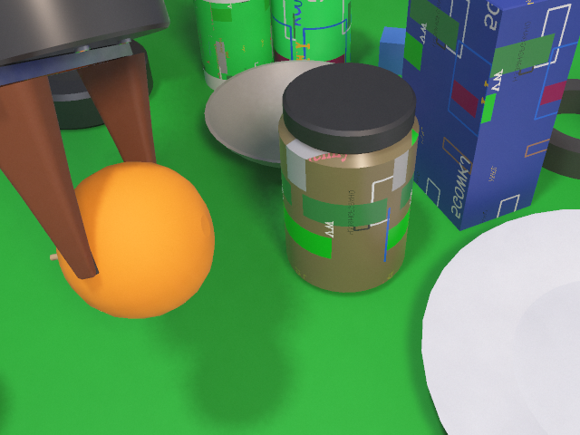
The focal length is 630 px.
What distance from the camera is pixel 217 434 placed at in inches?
13.35

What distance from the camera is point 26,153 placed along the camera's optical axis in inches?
7.67

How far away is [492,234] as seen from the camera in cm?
41.6

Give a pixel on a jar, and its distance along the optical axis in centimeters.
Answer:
[347, 174], 33.4 centimeters

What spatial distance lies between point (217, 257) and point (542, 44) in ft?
0.81

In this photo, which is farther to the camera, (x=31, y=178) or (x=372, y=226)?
(x=372, y=226)

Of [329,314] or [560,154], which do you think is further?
[560,154]

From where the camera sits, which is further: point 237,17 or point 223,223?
point 237,17

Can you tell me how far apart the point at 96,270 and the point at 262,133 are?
1.084 feet

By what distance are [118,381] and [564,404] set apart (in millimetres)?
250

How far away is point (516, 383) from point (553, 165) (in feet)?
0.68

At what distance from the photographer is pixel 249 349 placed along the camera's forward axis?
1.241 ft

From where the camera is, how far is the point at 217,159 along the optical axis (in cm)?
51.7

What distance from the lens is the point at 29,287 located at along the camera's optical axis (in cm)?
42.3

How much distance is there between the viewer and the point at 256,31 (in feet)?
1.82

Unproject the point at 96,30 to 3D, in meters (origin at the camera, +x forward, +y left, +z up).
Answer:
(0.194, 0.059, 0.057)

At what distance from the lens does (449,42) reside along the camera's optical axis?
385mm

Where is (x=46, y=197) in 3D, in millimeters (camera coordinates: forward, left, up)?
(202, 76, 6)
